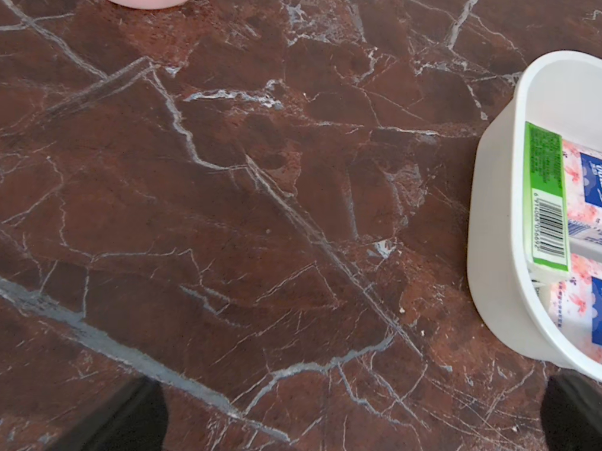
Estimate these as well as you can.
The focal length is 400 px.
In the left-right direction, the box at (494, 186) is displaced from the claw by 74mm to the right.
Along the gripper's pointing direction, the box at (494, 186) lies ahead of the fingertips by 120mm.
